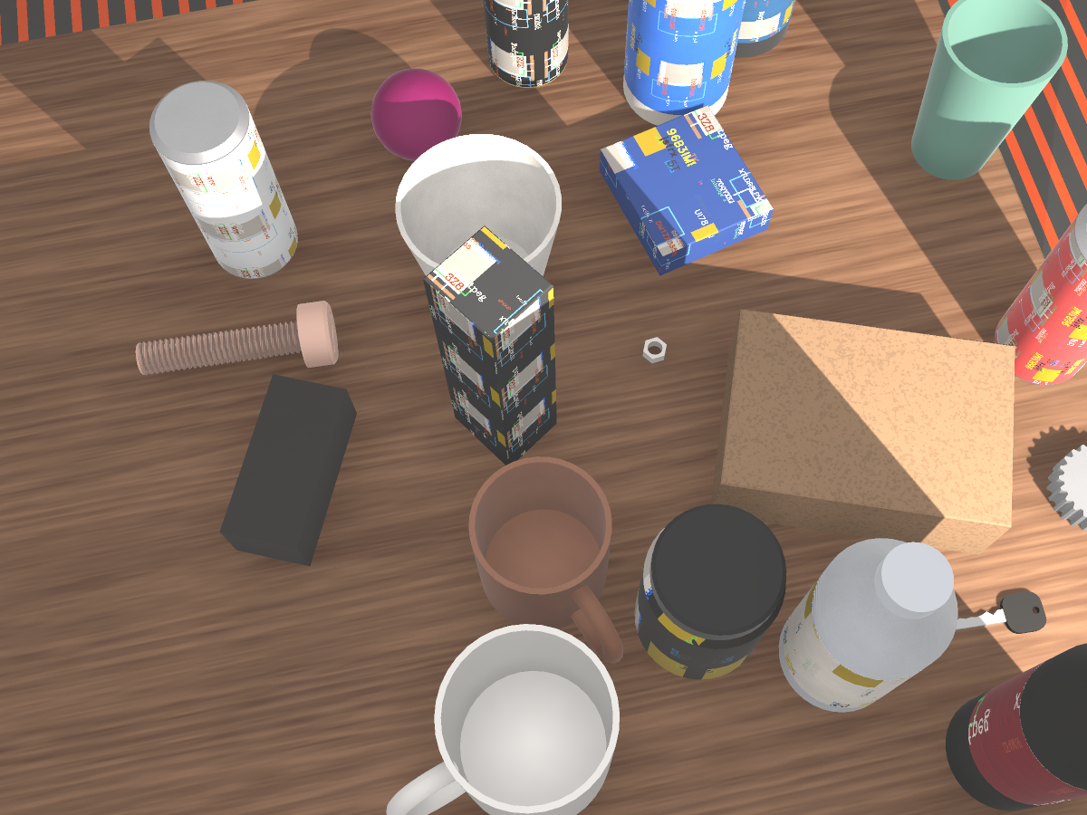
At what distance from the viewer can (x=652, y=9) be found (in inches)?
27.64

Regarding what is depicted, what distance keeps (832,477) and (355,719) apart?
28.6 centimetres

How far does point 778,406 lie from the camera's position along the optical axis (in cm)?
66.2

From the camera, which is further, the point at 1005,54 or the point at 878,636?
the point at 1005,54

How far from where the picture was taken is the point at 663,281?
2.473ft

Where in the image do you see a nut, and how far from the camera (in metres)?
(656, 343), 0.734 metres

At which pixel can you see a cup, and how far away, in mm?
[976, 102], 694 mm

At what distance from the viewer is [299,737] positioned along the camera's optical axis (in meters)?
0.654

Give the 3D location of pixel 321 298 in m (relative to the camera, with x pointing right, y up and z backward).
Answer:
(-0.137, 0.067, -0.754)

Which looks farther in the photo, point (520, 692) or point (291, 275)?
point (291, 275)

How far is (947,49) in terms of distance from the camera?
0.683m

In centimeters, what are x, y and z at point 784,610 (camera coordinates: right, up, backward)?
(13.3, -11.2, -67.5)

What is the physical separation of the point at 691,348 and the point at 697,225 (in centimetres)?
7.4

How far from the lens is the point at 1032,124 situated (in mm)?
1710

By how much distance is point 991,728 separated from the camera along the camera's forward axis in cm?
57.5

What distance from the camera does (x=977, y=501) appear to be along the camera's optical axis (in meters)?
0.639

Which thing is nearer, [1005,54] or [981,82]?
[981,82]

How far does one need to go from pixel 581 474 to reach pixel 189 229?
12.73 inches

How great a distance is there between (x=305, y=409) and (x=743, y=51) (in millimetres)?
377
